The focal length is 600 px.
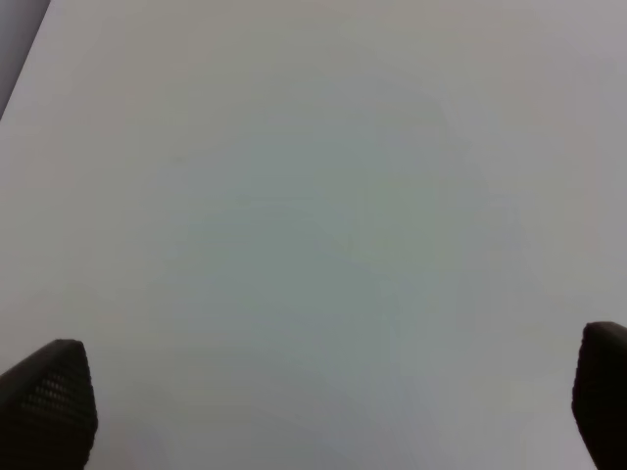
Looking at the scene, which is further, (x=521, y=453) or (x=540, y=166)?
(x=540, y=166)

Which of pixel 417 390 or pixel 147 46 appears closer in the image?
pixel 417 390

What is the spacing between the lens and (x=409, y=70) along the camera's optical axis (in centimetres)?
50.8

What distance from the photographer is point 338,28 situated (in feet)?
1.76

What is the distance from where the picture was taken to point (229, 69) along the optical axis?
0.51 metres

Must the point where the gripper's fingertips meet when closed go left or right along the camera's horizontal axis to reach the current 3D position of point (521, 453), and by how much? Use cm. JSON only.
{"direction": "right", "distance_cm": 11.3}

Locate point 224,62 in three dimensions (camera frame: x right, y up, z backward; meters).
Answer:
(-0.079, 0.150, -0.516)

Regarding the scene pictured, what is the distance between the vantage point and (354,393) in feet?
1.19

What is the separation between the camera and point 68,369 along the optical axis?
10.9 cm

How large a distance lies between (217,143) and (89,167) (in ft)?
0.32

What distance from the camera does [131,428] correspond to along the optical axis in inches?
13.87

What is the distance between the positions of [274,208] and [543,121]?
22.5 centimetres

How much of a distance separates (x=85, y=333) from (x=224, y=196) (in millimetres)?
134

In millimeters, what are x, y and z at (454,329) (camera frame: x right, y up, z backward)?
(88, -60, -384)

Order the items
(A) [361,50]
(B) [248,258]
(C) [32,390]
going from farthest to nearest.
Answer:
(A) [361,50], (B) [248,258], (C) [32,390]

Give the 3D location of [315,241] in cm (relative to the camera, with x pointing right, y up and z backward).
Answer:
(0.0, -0.3, -42.0)

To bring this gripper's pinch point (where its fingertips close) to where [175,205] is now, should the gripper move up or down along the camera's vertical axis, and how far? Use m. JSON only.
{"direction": "up", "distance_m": 0.051}

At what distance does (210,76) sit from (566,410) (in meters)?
0.37

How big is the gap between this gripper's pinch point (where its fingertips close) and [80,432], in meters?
0.05

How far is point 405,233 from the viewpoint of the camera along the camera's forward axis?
42.3cm

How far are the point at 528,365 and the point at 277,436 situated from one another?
6.25 inches

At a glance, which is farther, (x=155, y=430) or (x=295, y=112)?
(x=295, y=112)

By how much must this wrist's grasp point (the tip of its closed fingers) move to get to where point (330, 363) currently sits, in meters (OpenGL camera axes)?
(0.005, -0.051, -0.252)

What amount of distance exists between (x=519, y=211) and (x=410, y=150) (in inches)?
3.66

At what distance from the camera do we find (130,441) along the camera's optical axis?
1.144ft

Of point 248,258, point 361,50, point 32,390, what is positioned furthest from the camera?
point 361,50

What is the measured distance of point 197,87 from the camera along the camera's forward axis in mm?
500
